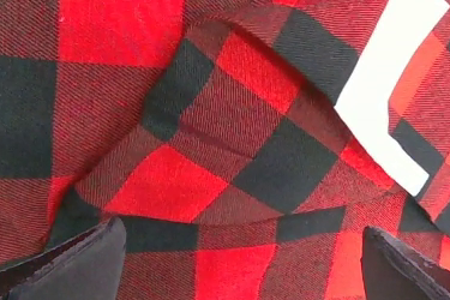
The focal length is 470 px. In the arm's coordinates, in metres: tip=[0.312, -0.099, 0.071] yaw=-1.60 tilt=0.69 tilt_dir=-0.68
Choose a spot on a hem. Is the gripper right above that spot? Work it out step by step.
Hem: pixel (237, 283)
Where the gripper would land: (195, 187)
Error right in the image ≈ 0.021 m
Error up in the image ≈ -0.053 m
Image right, in the arm's axes = (cos(yaw), sin(yaw)) = (cos(-1.60), sin(-1.60)) = (-0.029, -1.000)
Image up, in the arm's axes = (-sin(yaw), cos(yaw)) = (1.000, -0.029)
Move = error right · image right + error up · image up = 0.021 · (-0.029, -1.000) + (-0.053) · (1.000, -0.029) = (-0.054, -0.019) m
New position = tip + move = (0.312, -0.099) + (-0.054, -0.019) = (0.258, -0.118) m
Distance to move = √((-0.054)² + (-0.019)²) = 0.057 m
Lined up (within 0.02 m)? 0.057 ≥ 0.02, so no
